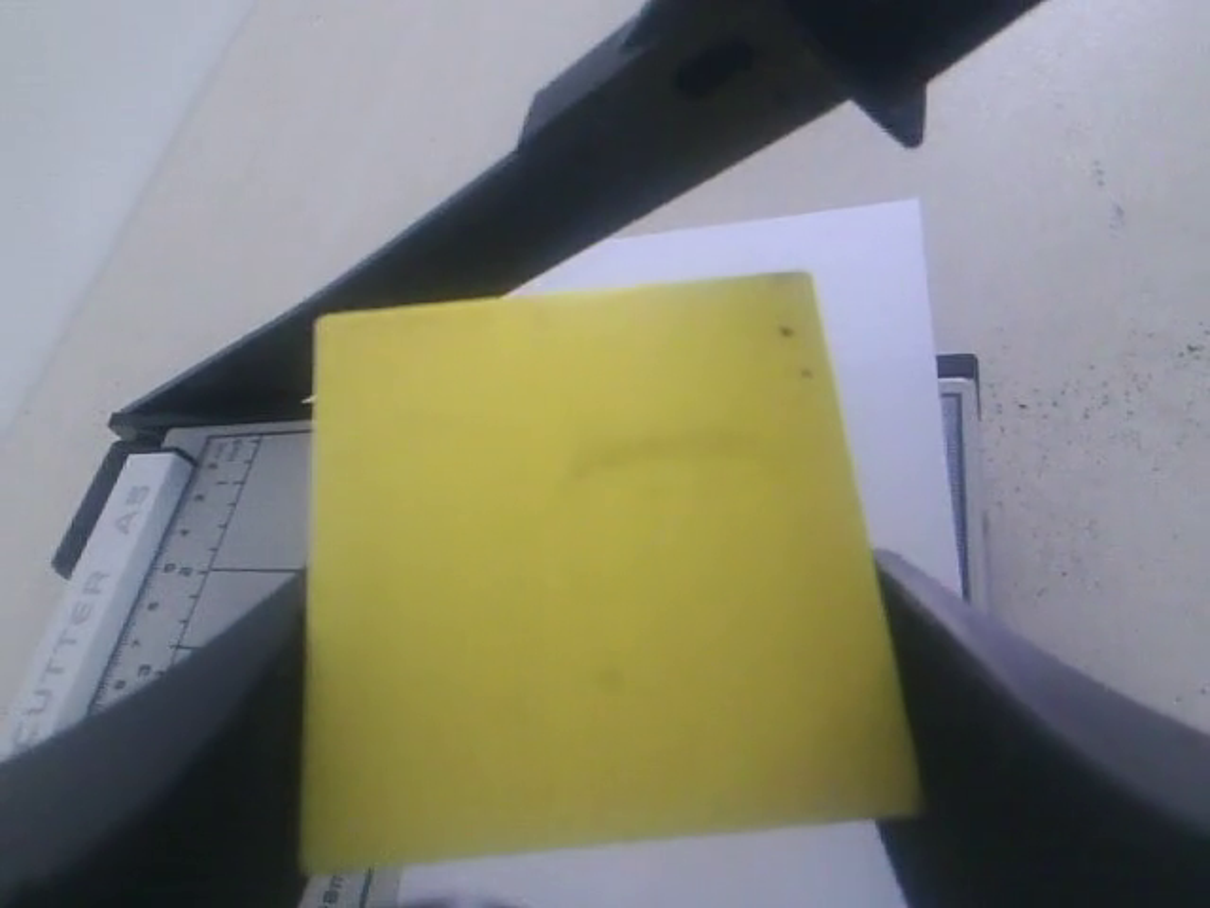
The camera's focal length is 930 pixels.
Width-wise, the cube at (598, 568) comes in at 6.2 cm.
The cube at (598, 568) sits 10.3 cm from the camera.
